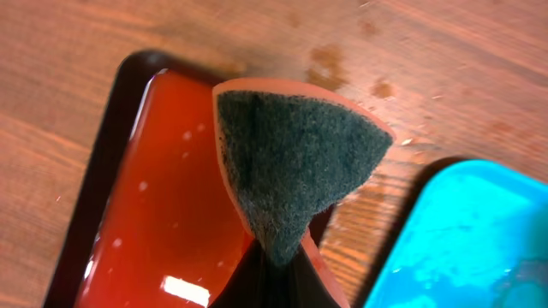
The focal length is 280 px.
From where the picture was taken, the folded green-and-orange scouring sponge located at (x=291, y=163) is about 3 inches away.
The image puts the surface at (x=122, y=211) at a depth of 10 inches.
The nearer to the camera, of the surface at (x=238, y=122) and the surface at (x=421, y=159), is the surface at (x=238, y=122).
From the viewpoint of this photo, the surface at (x=401, y=13) is 9 inches away.
The surface at (x=341, y=32) is at a depth of 9 inches.
The distance between the lens and the surface at (x=75, y=240) is 9 inches.
The camera depth at the surface at (x=478, y=73) is 10 inches.
